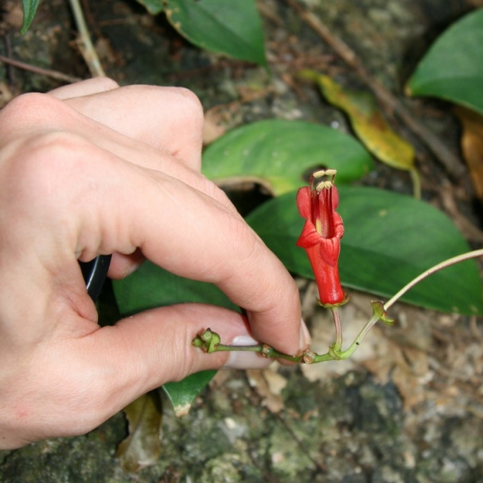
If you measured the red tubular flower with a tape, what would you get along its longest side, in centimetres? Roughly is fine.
4cm.

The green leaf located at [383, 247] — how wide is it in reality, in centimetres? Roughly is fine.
4cm.

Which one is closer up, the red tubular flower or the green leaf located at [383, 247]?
The red tubular flower.

